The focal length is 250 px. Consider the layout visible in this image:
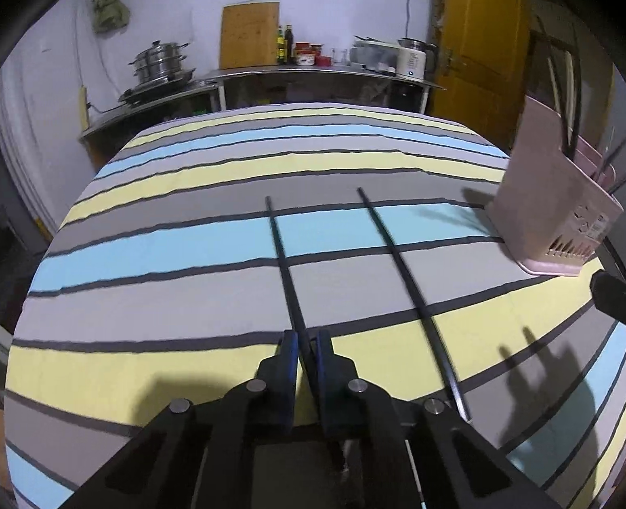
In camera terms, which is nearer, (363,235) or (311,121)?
(363,235)

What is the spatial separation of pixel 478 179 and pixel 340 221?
23.1cm

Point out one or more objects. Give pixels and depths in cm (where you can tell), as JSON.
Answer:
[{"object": "striped tablecloth", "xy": [170, 249], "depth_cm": 16.4}, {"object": "pink holder", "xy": [553, 217]}, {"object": "wooden board", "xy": [248, 35]}, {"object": "yellow door", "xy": [481, 51]}, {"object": "metal counter", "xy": [295, 69], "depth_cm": 84.7}]

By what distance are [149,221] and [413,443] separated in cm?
23.8

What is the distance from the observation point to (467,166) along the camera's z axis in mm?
291

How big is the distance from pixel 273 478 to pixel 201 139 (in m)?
0.383

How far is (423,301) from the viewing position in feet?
0.469

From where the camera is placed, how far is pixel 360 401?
6.9 centimetres

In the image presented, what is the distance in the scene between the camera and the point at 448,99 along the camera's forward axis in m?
1.112

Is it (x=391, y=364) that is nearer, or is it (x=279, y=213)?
(x=391, y=364)

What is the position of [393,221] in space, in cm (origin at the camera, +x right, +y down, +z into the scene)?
(6.5, -2.7, 19.1)

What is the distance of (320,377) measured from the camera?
83 mm

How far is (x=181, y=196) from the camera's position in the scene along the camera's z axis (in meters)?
0.209

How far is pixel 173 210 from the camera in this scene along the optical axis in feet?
0.642

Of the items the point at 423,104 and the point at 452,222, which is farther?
the point at 423,104

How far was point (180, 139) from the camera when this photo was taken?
0.317 meters

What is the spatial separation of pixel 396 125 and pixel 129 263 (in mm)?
432

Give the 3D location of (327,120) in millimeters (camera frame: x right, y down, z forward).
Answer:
(24, -216, 356)
